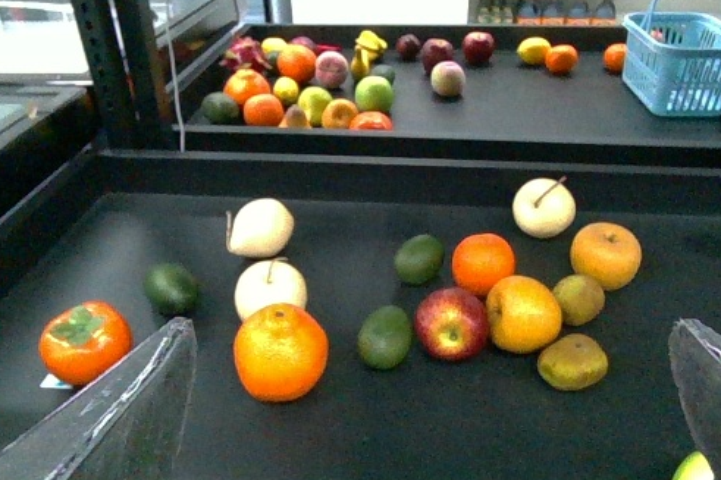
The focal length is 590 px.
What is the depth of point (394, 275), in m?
0.800
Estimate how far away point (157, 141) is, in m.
1.046
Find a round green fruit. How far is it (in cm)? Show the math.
Position in the image: (385, 338)
Opposite edges: (384, 307), (384, 369)
Size in the image = 369 − 307 = 62 px
True size ≈ 6.9 cm
Depth = focal length × true size ÷ size in the image = 590 × 6.9 ÷ 62 = 65.7 cm
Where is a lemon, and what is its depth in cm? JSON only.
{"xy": [535, 47], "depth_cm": 149.1}
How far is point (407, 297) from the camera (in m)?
0.755
